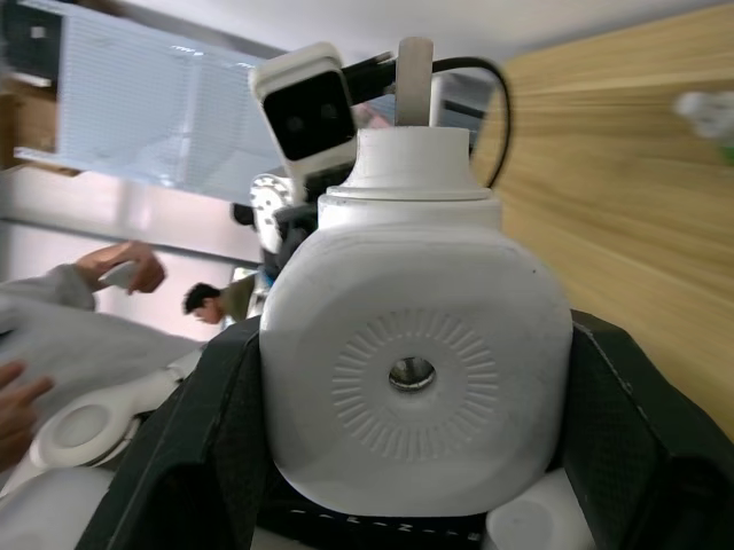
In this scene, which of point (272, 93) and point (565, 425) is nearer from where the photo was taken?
point (565, 425)

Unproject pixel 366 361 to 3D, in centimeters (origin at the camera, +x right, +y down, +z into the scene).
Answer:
(0.0, 1.5, 7.9)

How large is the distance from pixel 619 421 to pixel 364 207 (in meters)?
0.053

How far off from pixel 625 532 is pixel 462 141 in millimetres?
67

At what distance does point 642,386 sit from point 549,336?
0.017 metres

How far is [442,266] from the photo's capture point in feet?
0.241

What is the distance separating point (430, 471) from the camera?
8.4cm

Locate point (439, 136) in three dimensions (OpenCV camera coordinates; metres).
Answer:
(0.013, -0.025, 0.079)

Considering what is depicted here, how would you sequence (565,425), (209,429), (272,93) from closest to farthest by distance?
(209,429)
(565,425)
(272,93)

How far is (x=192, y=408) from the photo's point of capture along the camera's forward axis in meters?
0.063

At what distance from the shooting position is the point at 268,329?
3.04 inches

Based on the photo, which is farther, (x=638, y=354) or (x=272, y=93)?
(x=272, y=93)

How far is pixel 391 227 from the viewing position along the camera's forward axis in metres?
0.078

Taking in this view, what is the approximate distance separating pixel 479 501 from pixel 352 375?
0.035m

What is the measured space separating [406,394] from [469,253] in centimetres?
2.9

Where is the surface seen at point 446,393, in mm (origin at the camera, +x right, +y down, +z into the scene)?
(15, 22, 81)

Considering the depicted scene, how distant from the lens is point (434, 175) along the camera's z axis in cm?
8.0

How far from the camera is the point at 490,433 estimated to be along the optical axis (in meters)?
0.082

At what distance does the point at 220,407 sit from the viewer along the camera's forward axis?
6.3 cm

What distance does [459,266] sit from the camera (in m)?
0.074

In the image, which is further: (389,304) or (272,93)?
(272,93)

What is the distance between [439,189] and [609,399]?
44mm

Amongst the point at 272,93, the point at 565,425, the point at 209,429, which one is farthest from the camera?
the point at 272,93
